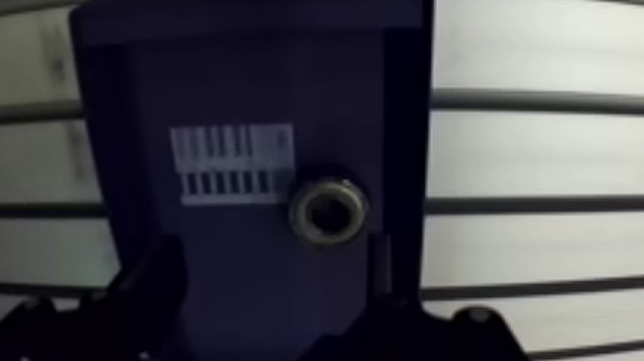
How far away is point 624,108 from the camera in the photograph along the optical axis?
0.739ft

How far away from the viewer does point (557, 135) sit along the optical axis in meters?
0.228

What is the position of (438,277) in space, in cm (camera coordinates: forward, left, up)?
(26.4, -5.5, -4.6)

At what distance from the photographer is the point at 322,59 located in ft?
0.688

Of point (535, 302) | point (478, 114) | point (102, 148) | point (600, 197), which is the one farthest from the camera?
point (535, 302)

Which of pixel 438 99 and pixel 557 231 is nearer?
pixel 438 99

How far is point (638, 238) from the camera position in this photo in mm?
253

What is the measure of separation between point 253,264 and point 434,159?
3.67 inches

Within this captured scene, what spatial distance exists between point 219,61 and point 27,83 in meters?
0.091

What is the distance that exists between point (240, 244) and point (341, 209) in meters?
0.049

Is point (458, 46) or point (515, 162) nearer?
point (458, 46)

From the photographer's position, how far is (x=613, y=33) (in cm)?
20.5

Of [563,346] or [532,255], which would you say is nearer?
[532,255]

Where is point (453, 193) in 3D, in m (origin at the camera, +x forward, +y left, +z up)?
(0.242, -0.057, -0.005)

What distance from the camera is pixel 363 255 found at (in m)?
0.252

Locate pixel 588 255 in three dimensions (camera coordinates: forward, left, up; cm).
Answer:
(25.7, -13.1, -3.7)

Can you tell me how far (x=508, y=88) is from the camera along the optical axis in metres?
0.219

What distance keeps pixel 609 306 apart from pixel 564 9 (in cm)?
16.6

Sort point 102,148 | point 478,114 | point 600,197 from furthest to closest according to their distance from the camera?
point 600,197
point 478,114
point 102,148

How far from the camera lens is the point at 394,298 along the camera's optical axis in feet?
0.423

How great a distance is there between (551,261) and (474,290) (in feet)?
0.137

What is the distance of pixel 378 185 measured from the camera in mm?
233

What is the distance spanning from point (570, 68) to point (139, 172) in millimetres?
184
